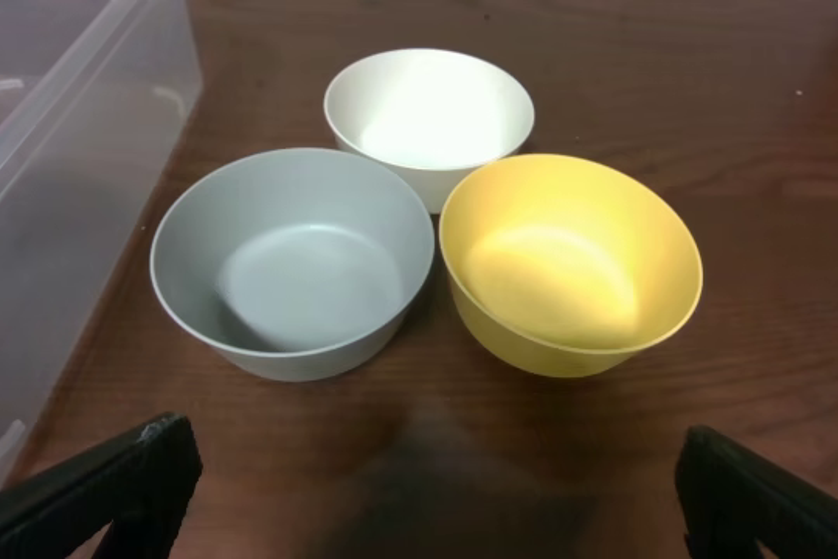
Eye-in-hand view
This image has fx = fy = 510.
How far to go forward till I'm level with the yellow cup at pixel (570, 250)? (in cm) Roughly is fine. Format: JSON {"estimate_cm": 20}
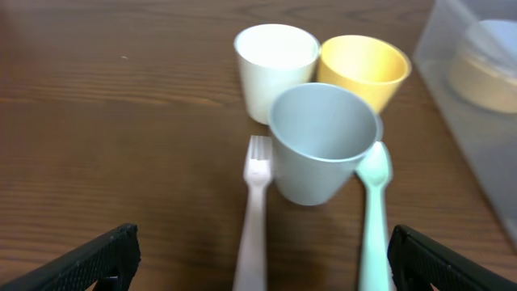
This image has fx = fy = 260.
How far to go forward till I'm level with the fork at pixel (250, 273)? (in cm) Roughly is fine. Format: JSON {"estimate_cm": 6}
